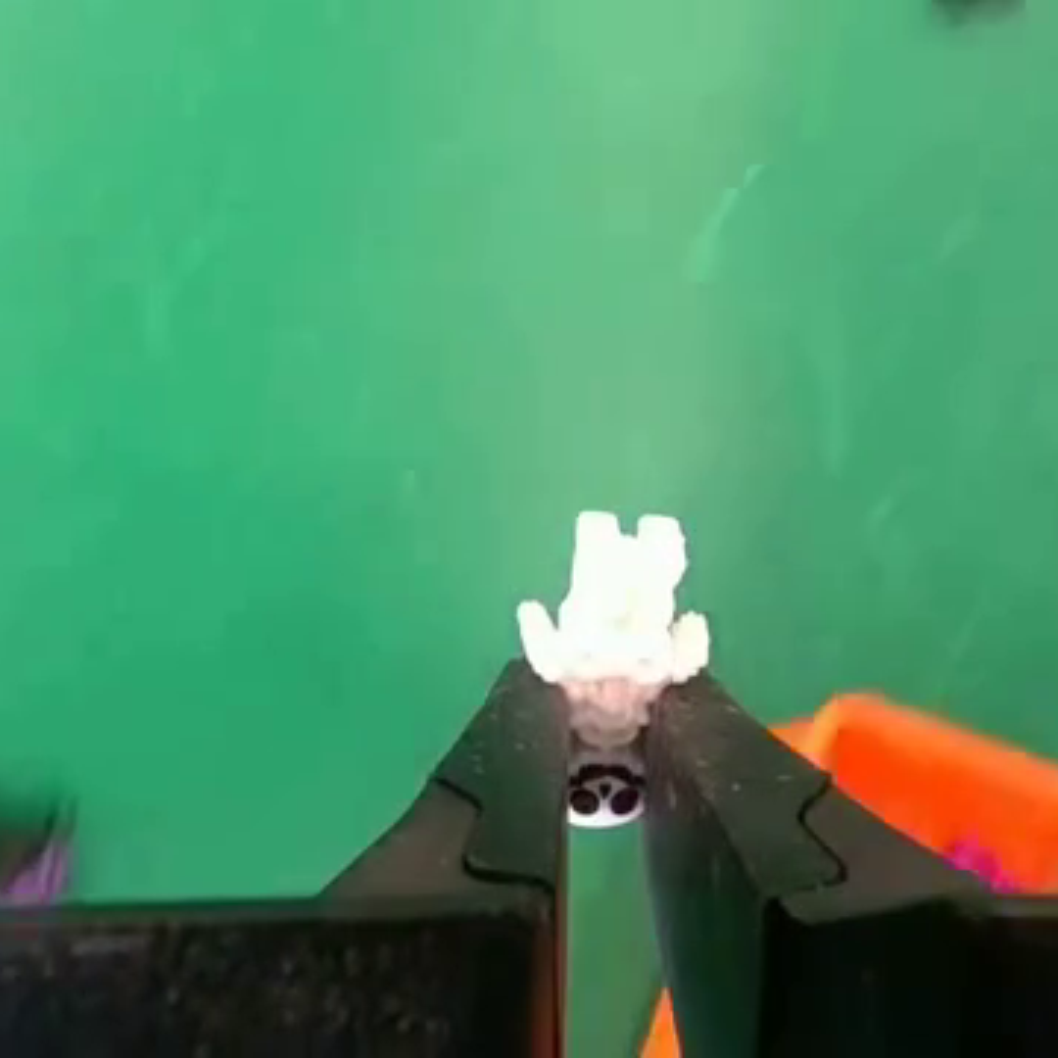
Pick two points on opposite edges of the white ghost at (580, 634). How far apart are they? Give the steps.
Real size ≈ 1.7 cm
Edges: (523, 650), (674, 610)
Apparent size = √((674 − 523)² + (650 − 610)²) = 156 px
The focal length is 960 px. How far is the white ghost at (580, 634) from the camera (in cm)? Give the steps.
Distance = focal length × real size ÷ apparent size = 960 × 1.7 ÷ 156 = 10.5 cm
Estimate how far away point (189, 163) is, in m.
0.23
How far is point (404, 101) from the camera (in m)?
0.23
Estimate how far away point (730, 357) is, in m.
0.25
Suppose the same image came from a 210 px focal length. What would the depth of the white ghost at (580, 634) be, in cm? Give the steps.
Distance = focal length × real size ÷ apparent size = 210 × 1.7 ÷ 156 = 2.3 cm
